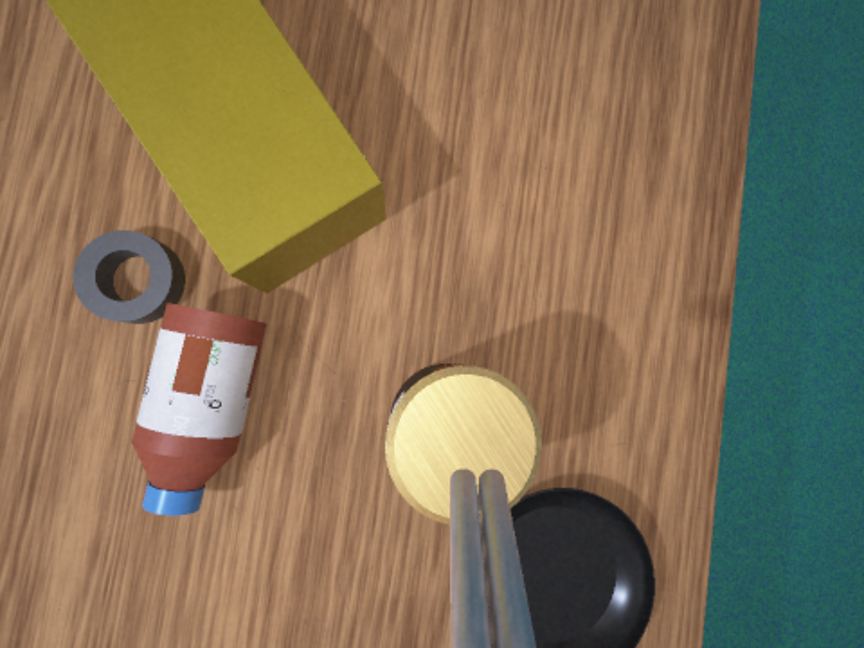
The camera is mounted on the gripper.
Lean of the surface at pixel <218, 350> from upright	61 deg
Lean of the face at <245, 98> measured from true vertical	90 deg
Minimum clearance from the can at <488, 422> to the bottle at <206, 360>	9 centimetres
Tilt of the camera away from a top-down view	5 deg
